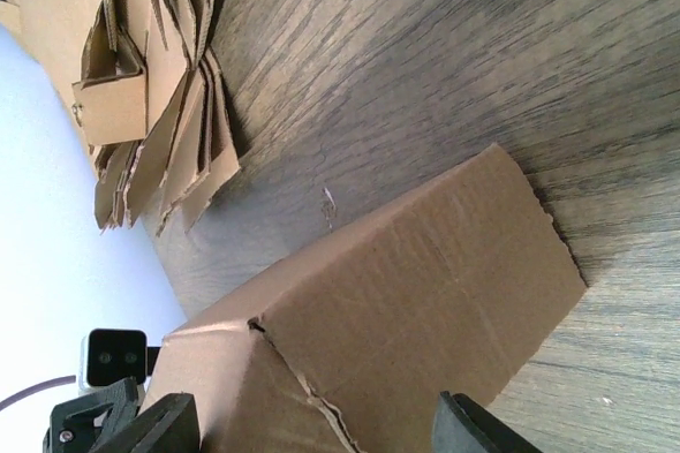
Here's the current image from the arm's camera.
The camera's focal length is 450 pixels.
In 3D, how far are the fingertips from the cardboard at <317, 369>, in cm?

approx 1.2 cm

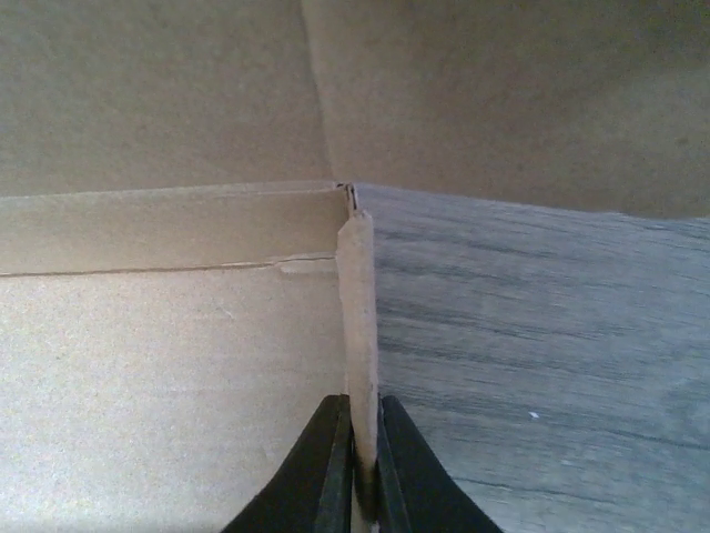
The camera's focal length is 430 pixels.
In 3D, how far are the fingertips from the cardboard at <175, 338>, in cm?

approx 6.4 cm

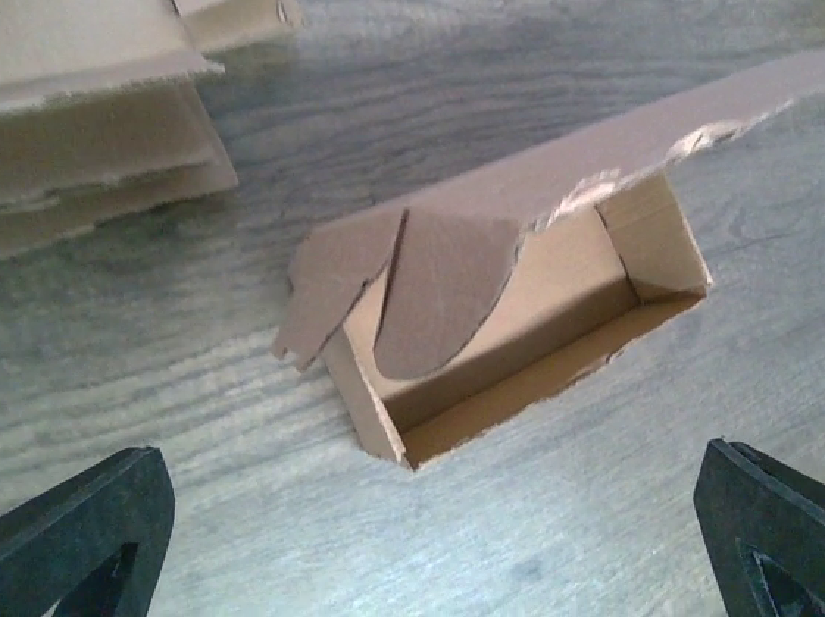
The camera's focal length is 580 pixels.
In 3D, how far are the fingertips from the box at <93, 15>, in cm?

approx 25.8 cm

